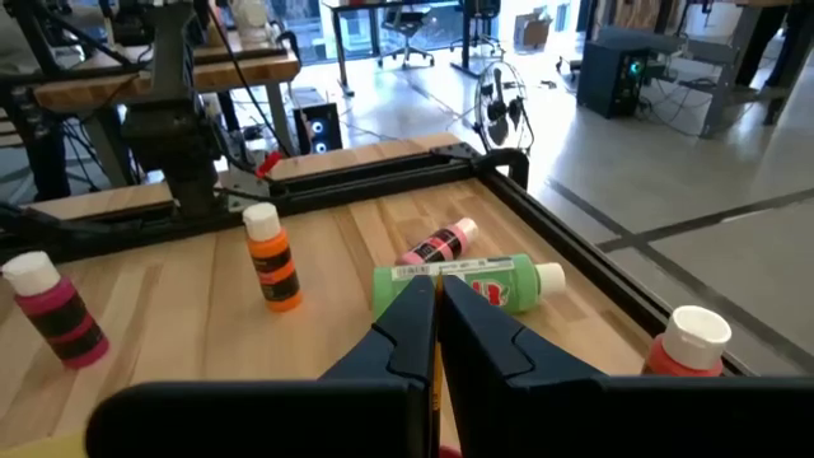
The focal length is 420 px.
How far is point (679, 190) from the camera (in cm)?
215.6
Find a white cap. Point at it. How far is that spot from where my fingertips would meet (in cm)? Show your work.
Where the fingertips would meet: at (444, 296), depth: about 10.9 cm
White cap: at (696, 336), depth: about 21.0 cm
Ahead = object depth - fingertip depth = 21.0 - 10.9 = 10.1 cm
Right of the fingertips: about 13.9 cm
Down from the fingertips: about 3.8 cm
Straight-line distance = sqrt(ahead^2 + right^2 + down^2) = sqrt(10.1^2 + 13.9^2 + 3.8^2) = 17.6 cm
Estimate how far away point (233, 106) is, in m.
2.57
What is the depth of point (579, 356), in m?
0.32
